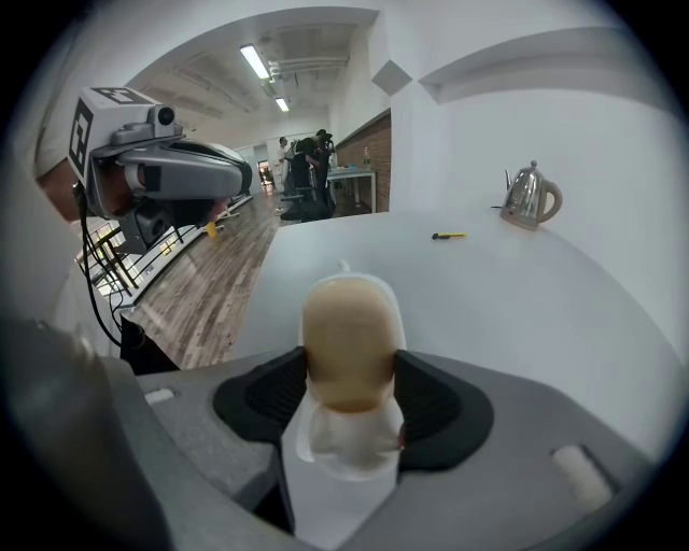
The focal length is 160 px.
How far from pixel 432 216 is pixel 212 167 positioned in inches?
20.37

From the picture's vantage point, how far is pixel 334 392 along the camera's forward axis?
9.4 centimetres

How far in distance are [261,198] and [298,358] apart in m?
5.277

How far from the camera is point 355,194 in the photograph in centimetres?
316.2

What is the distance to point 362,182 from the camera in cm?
258.5

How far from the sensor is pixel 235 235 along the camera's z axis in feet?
7.389

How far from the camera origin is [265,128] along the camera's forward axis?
3.437 m

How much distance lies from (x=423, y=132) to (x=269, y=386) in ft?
4.204

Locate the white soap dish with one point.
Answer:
[341,456]

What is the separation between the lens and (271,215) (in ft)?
9.486

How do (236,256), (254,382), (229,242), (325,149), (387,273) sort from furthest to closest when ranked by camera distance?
(229,242) > (236,256) > (325,149) > (387,273) > (254,382)

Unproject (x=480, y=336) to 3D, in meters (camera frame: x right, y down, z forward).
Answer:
(0.149, 0.073, 0.145)

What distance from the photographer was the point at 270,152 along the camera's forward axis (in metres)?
3.736

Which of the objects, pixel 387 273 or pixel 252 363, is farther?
pixel 387 273

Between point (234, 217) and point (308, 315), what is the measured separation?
4159mm

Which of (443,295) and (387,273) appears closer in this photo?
(443,295)

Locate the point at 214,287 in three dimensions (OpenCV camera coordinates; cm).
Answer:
(-121.4, 15.0, 123.3)

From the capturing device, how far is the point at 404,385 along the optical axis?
0.080 m
